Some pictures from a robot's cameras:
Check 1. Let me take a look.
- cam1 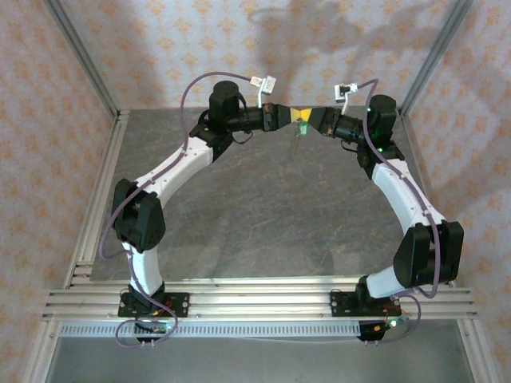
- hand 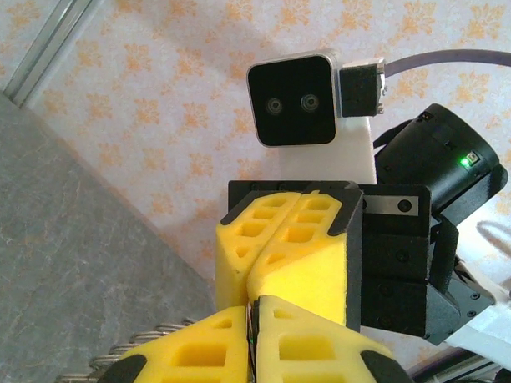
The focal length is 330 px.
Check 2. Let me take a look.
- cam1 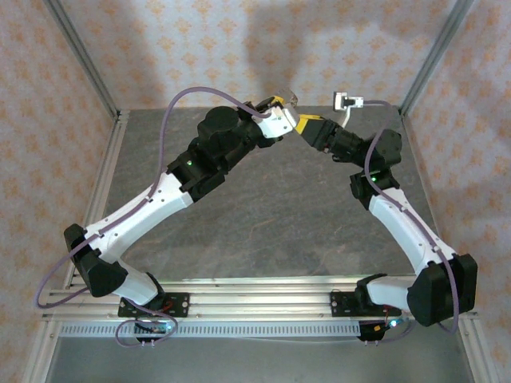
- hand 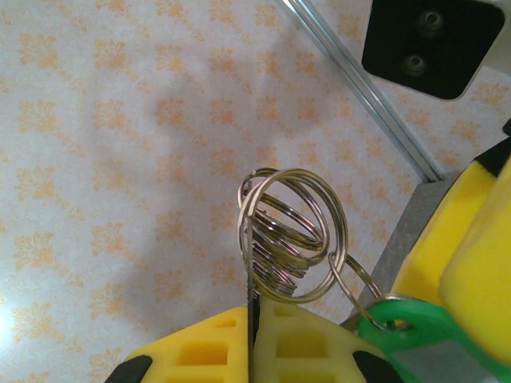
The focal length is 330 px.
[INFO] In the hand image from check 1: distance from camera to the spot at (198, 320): 59 cm
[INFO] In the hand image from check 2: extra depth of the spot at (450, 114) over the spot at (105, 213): 18 cm
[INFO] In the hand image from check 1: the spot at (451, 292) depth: 24 cm
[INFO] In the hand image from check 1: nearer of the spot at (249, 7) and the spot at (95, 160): The spot at (249, 7)
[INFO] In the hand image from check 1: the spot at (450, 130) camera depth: 20 cm
